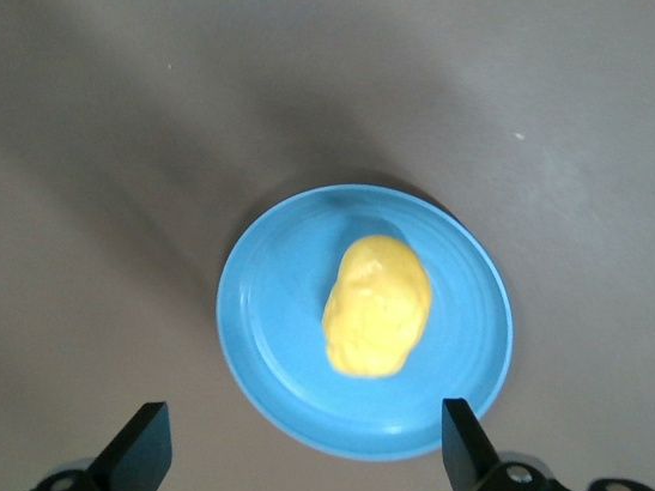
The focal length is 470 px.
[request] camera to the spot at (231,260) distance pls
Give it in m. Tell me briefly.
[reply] That's 0.320 meters.
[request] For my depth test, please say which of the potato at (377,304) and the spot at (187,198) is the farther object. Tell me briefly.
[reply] The farther one is the spot at (187,198).
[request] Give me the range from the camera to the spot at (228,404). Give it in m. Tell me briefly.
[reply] I'd say 0.375 meters.
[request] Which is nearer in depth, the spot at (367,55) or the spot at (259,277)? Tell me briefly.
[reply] It's the spot at (367,55).
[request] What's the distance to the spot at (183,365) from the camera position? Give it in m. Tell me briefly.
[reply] That's 0.376 meters.
